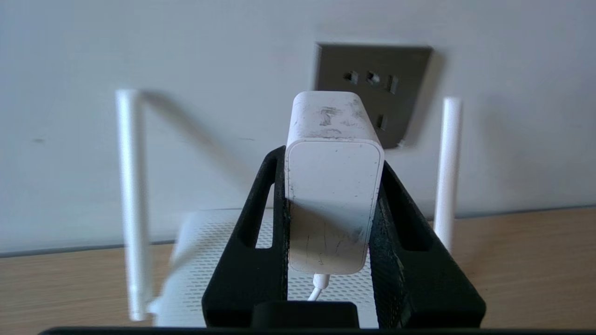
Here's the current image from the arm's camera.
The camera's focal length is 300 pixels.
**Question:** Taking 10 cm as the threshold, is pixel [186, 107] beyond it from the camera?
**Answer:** yes

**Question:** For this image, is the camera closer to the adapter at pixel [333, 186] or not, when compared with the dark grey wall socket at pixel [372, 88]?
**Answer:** yes

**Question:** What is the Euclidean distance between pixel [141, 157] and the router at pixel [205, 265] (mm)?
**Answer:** 101 mm

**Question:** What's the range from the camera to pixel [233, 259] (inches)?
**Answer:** 3.1 in

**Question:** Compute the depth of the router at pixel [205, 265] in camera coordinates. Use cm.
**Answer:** 25.2 cm

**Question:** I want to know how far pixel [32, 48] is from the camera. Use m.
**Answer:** 0.189 m

